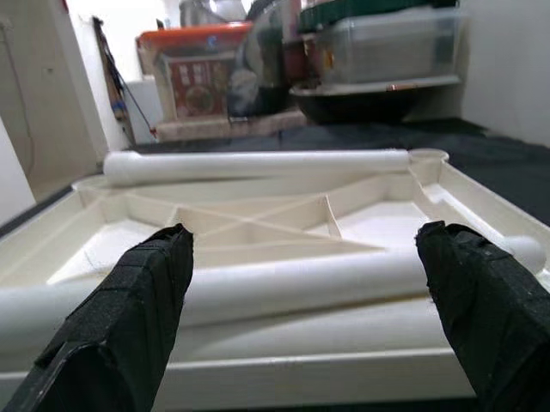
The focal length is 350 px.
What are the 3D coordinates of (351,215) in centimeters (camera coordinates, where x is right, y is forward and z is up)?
(8.7, 39.9, -1.5)

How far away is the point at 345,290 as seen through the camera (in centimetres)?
19.1

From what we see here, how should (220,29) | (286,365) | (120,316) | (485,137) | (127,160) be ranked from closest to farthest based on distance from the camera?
(120,316)
(286,365)
(127,160)
(485,137)
(220,29)

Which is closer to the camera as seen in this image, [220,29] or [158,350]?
[158,350]

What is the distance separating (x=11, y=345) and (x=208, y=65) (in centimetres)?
104.4

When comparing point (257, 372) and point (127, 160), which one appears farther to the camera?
point (127, 160)

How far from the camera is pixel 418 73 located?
812 millimetres

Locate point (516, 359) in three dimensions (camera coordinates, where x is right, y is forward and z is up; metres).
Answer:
(0.044, 0.063, -0.029)

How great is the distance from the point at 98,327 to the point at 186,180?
42.2cm

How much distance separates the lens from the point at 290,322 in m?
0.19

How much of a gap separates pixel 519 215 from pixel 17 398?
353 millimetres

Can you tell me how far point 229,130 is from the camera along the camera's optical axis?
1142mm

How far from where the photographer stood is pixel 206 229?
1.232 feet

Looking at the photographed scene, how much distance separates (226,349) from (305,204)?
0.21 m

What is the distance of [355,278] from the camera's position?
191 millimetres

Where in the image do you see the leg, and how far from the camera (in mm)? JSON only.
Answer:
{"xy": [301, 282], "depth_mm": 192}

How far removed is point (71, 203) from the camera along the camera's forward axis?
0.45 m

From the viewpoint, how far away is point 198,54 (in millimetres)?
1078
